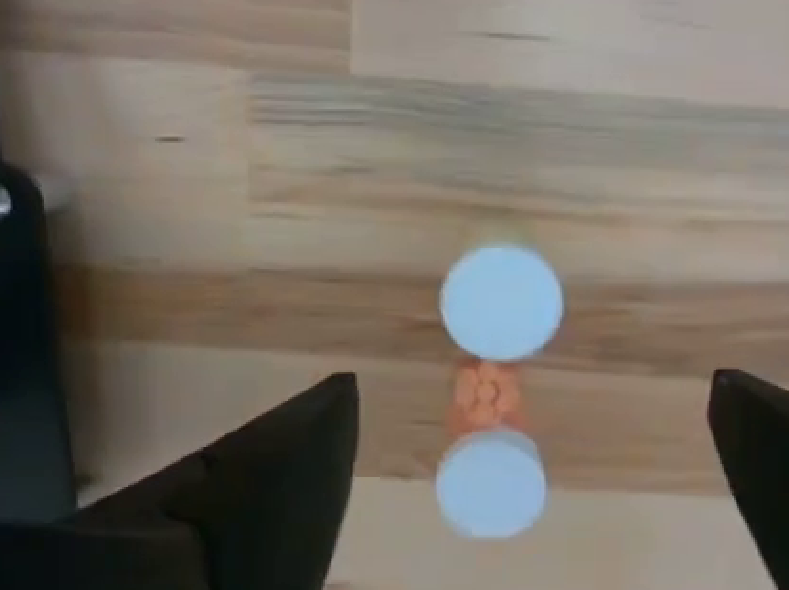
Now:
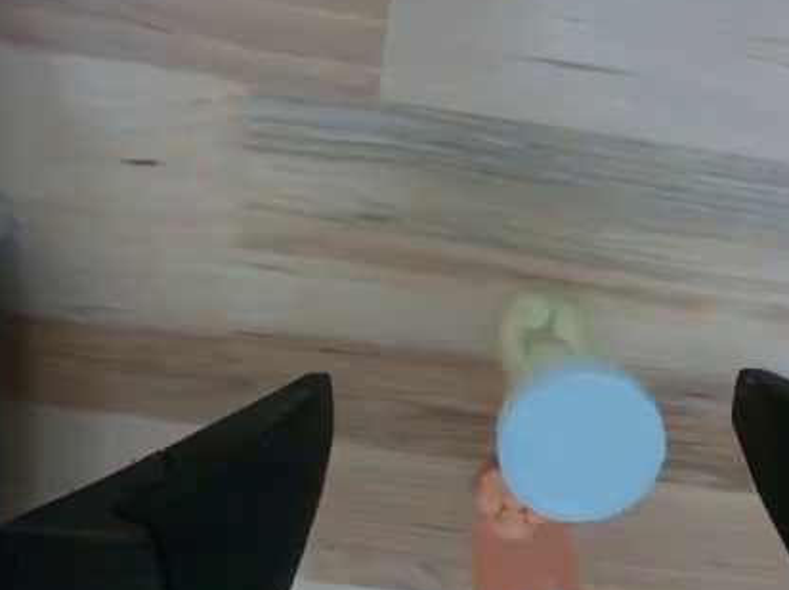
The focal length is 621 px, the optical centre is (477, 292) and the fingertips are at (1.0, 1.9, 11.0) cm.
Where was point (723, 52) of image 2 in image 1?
[629, 17]
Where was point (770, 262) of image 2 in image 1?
[679, 183]
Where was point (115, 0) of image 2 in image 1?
[142, 14]
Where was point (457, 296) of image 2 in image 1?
[427, 228]
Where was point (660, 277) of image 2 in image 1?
[590, 202]
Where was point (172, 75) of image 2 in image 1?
[190, 69]
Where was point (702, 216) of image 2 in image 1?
[621, 149]
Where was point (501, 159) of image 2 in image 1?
[453, 115]
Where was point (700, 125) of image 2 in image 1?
[614, 76]
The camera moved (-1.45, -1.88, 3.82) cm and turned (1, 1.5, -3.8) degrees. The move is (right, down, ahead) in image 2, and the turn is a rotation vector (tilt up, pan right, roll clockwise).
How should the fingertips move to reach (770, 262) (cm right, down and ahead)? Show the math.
In image 1: (679, 183)
Lens distortion: small
With the camera's turn undone = (679, 183) rotated by (-1, -1.5, 3.8) degrees = (667, 208)
Disparity in x = 667 - 770 = -103 px
Pixels from centre = 667 - 477 = 190 px
Depth = (focal length * move right - pixels from centre * move ahead) / disparity = (621 * (-1.45) - 190 * 3.82) / (-103) = (-900.45 - 725.8) / (-103) = -1626.25 / (-103) = 15.8 cm
Right of the camera = (x - centre x) * depth / focal length = (770 - 477) * 15.8 / 621 = 7.5 cm
Down from the camera = (y - centre y) * depth / focal length = (262 - 292) * 15.8 / 621 = -0.8 cm
From the fingertips = (right, down, depth) - fingertips = (7.5, -0.8, 15.8) - (1.0, 1.9, 11.0) = (6.5, -2.7, 4.8) cm
Is that point where the fingertips would close? no
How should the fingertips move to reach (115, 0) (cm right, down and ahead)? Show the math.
In image 1: (142, 14)
Lens distortion: small
With the camera's turn undone = (142, 14) rotated by (-1, -1.5, 3.8) degrees = (143, 1)
Disparity in x = 143 - 115 = 28 px
Pixels from centre = 143 - 477 = -334 px
Depth = (focal length * move right - pixels from centre * move ahead) / disparity = (621 * (-1.45) - (-334) * 3.82) / 28 = (-900.45 - (-1275.88)) / 28 = 375.43 / 28 = 13.4 cm
Right of the camera = (x - centre x) * depth / focal length = (115 - 477) * 13.4 / 621 = -7.8 cm
Down from the camera = (y - centre y) * depth / focal length = (0 - 292) * 13.4 / 621 = -6.3 cm
From the fingertips = (right, down, depth) - fingertips = (-7.8, -6.3, 13.4) - (1.0, 1.9, 11.0) = (-8.8, -8.2, 2.4) cm
Is that point where the fingertips would close? no
